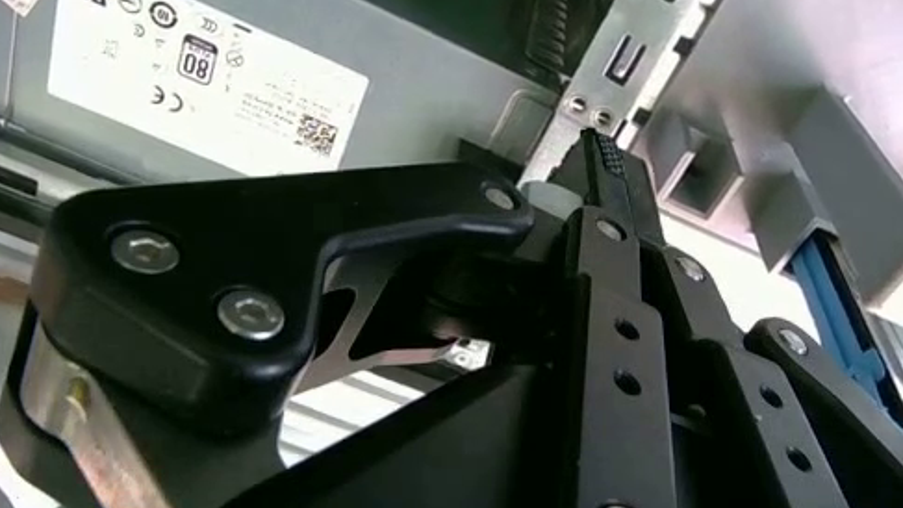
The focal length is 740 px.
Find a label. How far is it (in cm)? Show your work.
Location: (145, 56)
Edge pixels: (55, 17), (345, 145)
Span in the image = sqrt((345 - 55)^2 + (145 - 17)^2) = 317 px
True span: about 7.8 cm
Depth = focal length * true span / span in the image = 740 * 7.8 / 317 = 18.2 cm
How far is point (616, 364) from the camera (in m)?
0.09
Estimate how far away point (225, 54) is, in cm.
18.7
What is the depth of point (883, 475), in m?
0.10
